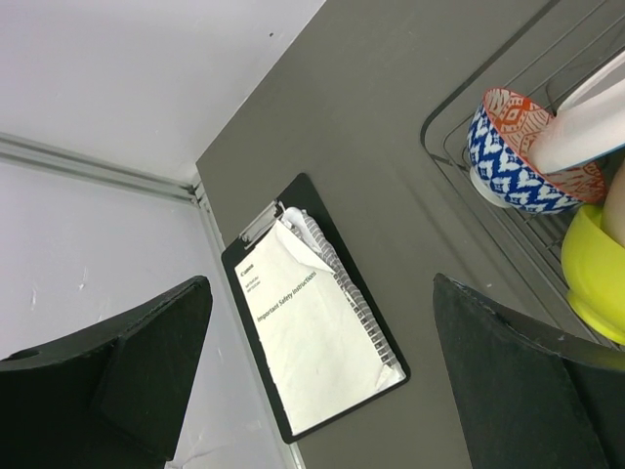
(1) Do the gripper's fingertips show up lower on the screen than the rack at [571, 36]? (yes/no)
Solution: yes
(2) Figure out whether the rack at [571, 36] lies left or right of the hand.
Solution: right
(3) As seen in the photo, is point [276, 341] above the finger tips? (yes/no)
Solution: no
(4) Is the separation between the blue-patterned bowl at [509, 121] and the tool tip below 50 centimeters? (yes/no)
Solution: yes
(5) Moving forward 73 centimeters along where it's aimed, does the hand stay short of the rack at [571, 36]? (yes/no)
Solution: no
